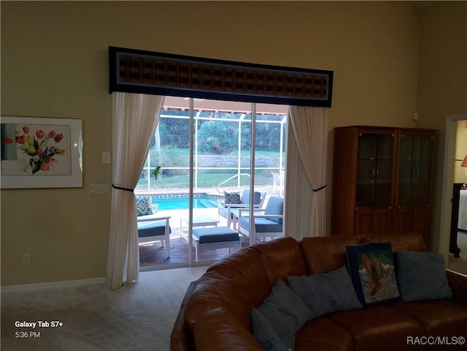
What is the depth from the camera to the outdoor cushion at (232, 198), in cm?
470.7
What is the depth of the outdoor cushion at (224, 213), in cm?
475.0
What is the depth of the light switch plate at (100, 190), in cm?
377.9
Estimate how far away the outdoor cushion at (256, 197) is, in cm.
471.5
